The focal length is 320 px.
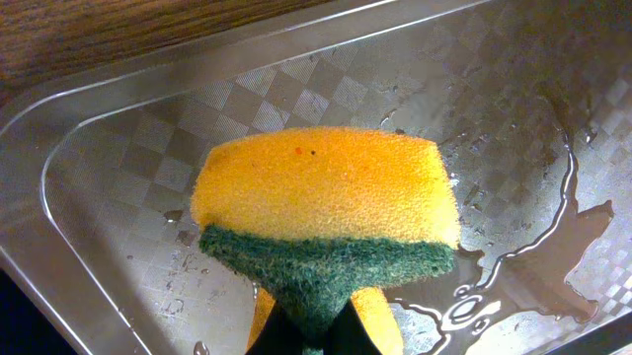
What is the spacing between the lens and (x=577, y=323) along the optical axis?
257 mm

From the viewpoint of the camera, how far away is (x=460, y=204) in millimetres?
177

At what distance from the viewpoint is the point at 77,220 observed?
127 millimetres

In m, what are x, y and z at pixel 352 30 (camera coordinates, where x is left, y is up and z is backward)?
(-0.014, 0.059, -0.127)

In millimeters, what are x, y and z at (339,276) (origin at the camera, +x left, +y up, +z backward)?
(-5, -22, -71)

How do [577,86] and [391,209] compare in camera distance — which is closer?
[391,209]

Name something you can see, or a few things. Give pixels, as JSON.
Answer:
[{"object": "water film", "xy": [561, 250]}]

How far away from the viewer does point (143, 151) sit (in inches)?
4.87

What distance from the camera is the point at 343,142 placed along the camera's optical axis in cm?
7.7

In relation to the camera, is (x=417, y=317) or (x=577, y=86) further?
(x=417, y=317)

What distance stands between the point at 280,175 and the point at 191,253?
93 millimetres

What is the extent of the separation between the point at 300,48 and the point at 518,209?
0.160 metres

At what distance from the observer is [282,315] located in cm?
6.9

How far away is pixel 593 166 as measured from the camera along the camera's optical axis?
195 millimetres

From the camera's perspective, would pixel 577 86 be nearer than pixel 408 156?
No

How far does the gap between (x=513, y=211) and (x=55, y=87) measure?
0.226m

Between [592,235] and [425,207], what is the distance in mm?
222

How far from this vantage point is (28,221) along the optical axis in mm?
119
